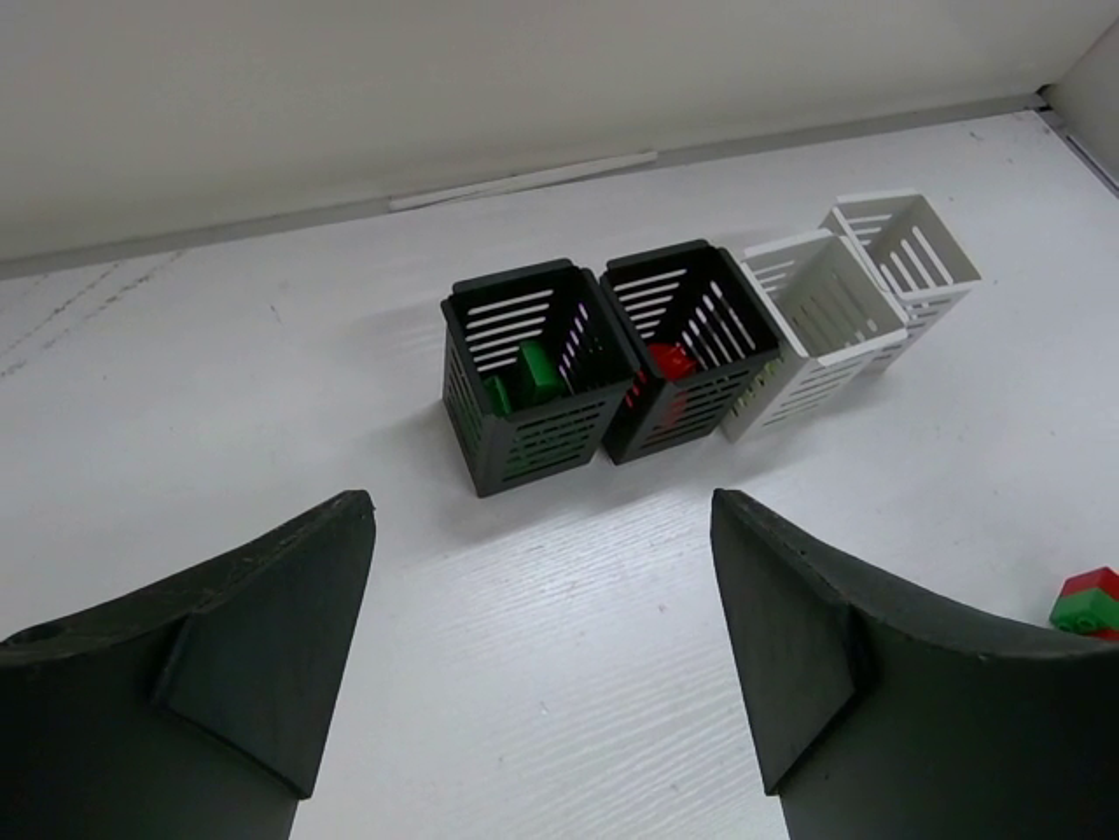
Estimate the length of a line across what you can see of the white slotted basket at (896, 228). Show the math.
True size ~ 9.7 cm
Edge pixels: (884, 193), (926, 331)
Apparent size = sqrt((926 - 884)**2 + (331 - 193)**2) = 144 px
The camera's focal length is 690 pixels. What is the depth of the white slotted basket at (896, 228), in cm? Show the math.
Depth = focal length * true size / apparent size = 690 * 9.7 / 144 = 46.5 cm
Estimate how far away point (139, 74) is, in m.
0.382
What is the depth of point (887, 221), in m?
0.477
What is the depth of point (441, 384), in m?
0.446
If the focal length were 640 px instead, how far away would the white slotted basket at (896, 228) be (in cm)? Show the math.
Depth = focal length * true size / apparent size = 640 * 9.7 / 144 = 43.1 cm
